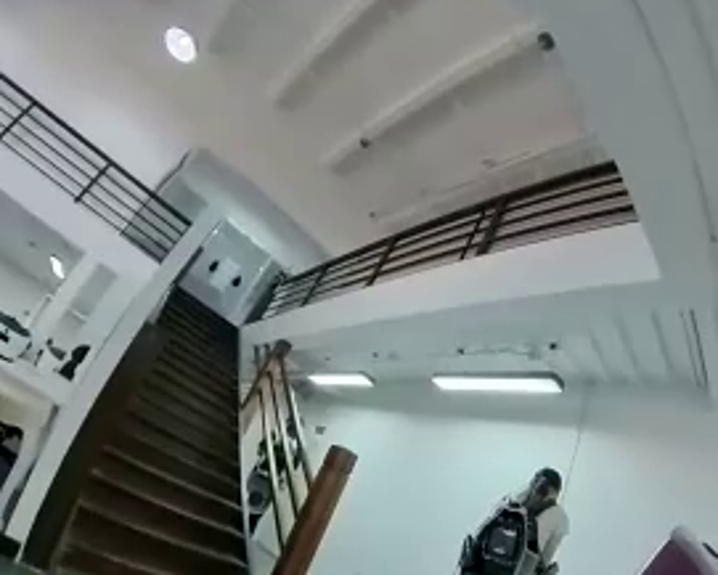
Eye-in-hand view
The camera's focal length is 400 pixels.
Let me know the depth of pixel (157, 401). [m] Approximately 3.35 m.
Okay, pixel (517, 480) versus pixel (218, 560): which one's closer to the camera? Closer: pixel (218, 560)
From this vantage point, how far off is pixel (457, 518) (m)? About 2.79 m from the camera.
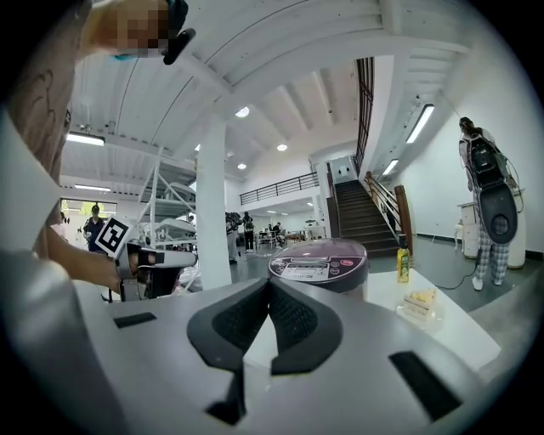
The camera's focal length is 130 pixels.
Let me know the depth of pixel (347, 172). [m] Approximately 6.94 m.
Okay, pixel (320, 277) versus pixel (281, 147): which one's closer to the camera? Closer: pixel (320, 277)
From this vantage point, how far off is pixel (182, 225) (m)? About 1.22 m from the camera.
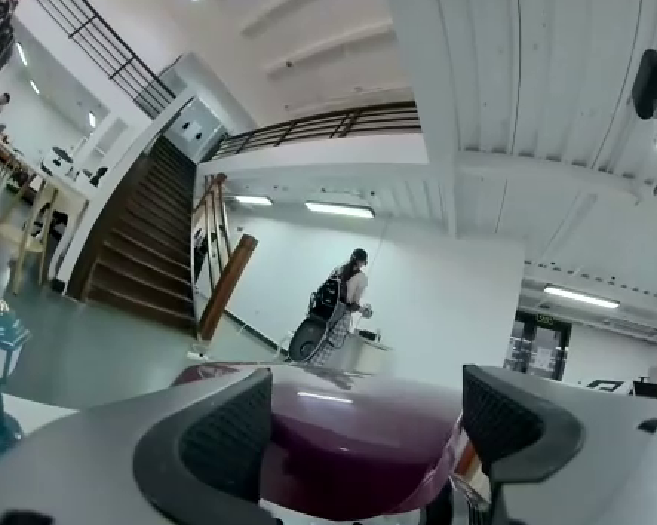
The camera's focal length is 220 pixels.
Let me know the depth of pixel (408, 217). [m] Approximately 3.13 m.
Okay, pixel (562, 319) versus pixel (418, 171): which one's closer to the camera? Closer: pixel (418, 171)
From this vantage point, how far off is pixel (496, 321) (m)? About 2.04 m from the camera.
